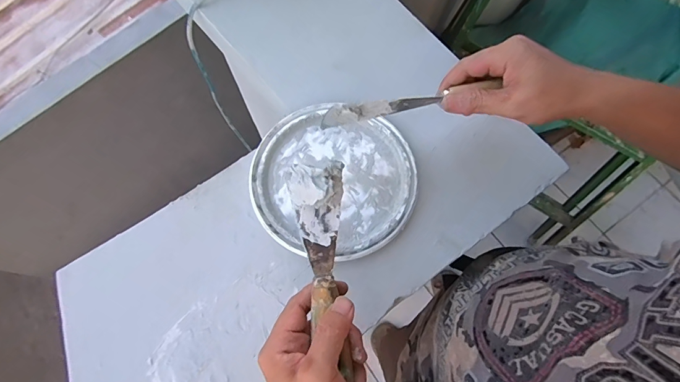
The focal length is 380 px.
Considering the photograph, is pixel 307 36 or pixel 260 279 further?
pixel 307 36

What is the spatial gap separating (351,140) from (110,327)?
0.310 m

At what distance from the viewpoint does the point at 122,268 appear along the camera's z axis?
38.8cm

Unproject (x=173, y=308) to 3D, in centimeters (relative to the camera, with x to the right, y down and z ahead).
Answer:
(-16.5, 11.7, 37.8)

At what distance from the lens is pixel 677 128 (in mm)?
310

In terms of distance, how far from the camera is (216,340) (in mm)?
364

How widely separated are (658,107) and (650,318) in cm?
18.9

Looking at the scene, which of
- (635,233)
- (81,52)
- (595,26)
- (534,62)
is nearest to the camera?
(534,62)

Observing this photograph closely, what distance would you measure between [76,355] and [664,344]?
0.462 m

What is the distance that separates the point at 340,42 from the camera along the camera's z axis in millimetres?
505

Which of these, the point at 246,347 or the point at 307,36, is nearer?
the point at 246,347

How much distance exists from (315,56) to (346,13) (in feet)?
0.225

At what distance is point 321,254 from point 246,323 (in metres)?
0.133

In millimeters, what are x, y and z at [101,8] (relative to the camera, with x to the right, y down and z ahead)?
(-1339, -1026, 2140)

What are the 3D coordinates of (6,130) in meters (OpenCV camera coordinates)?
(-1.844, -0.337, 2.106)

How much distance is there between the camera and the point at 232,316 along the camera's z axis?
0.373 metres

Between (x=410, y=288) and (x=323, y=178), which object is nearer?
(x=323, y=178)

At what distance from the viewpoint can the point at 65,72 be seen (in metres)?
2.067

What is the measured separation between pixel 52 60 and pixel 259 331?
8.062 feet

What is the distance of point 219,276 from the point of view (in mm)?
387

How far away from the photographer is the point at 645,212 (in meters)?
1.247

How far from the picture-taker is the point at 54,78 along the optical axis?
2.068 metres

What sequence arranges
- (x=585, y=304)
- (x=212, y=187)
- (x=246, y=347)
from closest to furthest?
(x=585, y=304), (x=246, y=347), (x=212, y=187)
